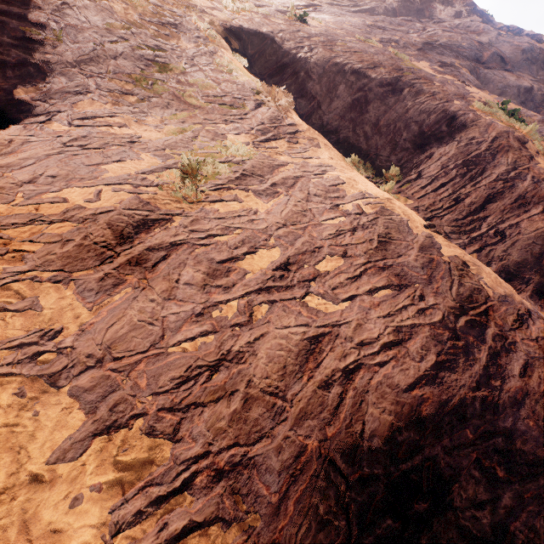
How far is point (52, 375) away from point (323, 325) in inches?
125

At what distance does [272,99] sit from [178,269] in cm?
647

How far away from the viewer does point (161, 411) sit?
116 inches

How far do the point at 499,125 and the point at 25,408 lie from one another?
13.5m

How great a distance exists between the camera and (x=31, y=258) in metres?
3.44

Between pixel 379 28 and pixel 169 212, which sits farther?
pixel 379 28

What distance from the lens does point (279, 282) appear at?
13.6 ft

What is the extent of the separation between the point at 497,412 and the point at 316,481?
8.13 feet

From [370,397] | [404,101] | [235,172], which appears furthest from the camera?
[404,101]

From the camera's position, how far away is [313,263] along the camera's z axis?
448 centimetres

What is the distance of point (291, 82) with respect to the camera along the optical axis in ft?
33.9

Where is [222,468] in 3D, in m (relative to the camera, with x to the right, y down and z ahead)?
(-0.51, 2.03, 2.81)

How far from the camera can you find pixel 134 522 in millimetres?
2434

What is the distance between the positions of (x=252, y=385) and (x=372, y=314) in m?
2.00

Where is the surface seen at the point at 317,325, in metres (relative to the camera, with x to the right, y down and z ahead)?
(0.63, 0.75, 3.79)

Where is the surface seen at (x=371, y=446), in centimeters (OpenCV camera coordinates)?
(116, 205, 319)

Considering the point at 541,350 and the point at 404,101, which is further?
the point at 404,101

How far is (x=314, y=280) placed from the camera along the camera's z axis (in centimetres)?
425

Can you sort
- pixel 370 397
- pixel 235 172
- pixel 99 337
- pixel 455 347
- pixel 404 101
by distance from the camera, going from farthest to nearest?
pixel 404 101, pixel 235 172, pixel 455 347, pixel 370 397, pixel 99 337

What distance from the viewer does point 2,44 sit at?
558cm

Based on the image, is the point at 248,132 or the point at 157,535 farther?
the point at 248,132

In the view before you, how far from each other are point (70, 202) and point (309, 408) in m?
4.48

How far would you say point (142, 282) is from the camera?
144 inches
